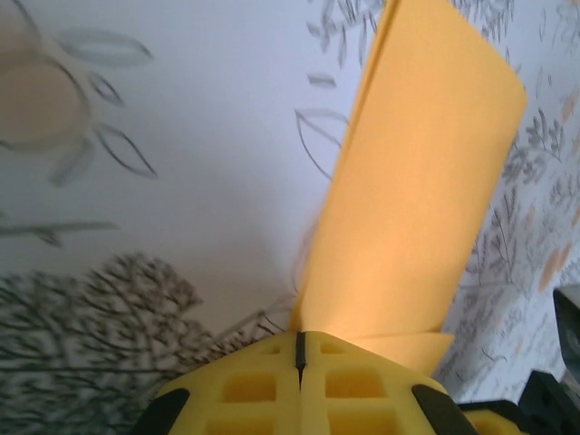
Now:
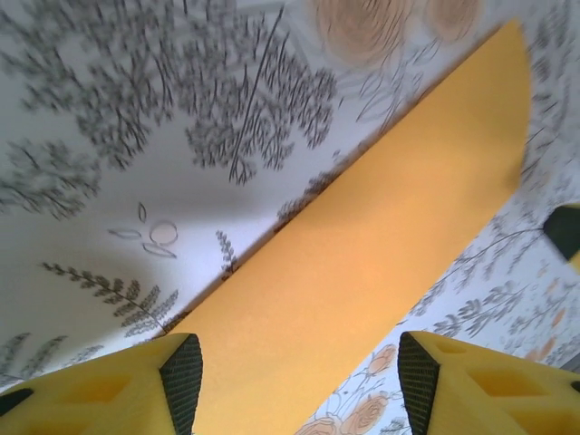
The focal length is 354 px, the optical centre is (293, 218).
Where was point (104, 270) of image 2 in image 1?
out of view
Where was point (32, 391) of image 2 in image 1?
on the gripper
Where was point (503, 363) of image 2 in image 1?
on the gripper
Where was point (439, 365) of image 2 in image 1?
on the gripper
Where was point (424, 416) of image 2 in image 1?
on the gripper
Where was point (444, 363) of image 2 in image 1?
on the gripper
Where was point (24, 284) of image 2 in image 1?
out of view
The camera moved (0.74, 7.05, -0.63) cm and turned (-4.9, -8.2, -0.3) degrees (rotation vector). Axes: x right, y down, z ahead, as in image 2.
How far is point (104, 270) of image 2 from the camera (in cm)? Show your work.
Match in image 1: out of view, so can't triangulate
Estimated depth ~ 9.1 cm
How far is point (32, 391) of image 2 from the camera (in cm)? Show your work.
Match in image 1: it moves with the camera, so can't triangulate
Estimated depth ~ 6.3 cm
